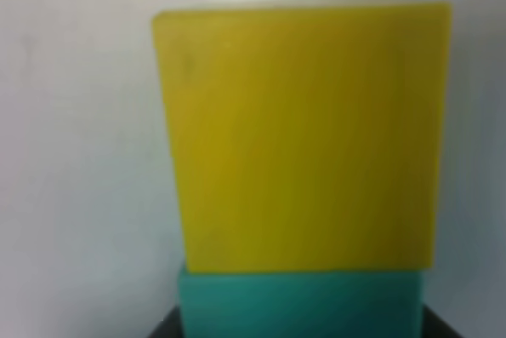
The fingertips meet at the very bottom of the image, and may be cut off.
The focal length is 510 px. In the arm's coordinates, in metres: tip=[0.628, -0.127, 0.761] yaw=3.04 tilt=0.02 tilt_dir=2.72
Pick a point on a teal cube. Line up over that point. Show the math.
Teal cube: pixel (302, 335)
Going straight down, the gripper lands at: (290, 333)
Gap right in the image ≈ 0.001 m
Gap up in the image ≈ 0.015 m
Image right, in the arm's axes = (cos(yaw), sin(yaw)) = (cos(3.04), sin(3.04)) = (-0.995, 0.101)
Image up, in the arm's axes = (-sin(yaw), cos(yaw)) = (-0.101, -0.995)
Move = gap right × image right + gap up × image up = 0.001 × (-0.995, 0.101) + 0.015 × (-0.101, -0.995) = (-0.003, -0.015) m
Goal = tip + move = (0.628, -0.127) + (-0.003, -0.015) = (0.625, -0.142) m
Length of the move = √((-0.003)² + (-0.015)²) = 0.015 m
Lined up already (within 0.02 m)? 0.015 < 0.02, so yes
